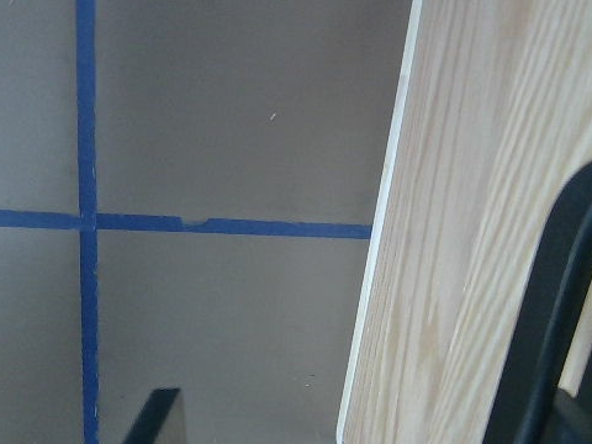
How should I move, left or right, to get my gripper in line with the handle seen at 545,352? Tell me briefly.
Hmm, right.
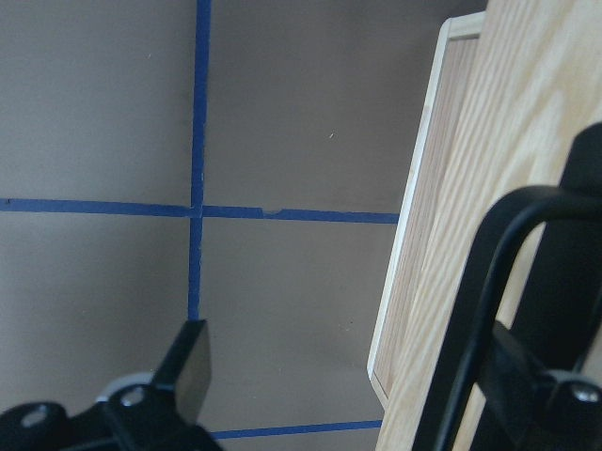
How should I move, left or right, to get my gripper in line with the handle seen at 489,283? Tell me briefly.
Hmm, right.
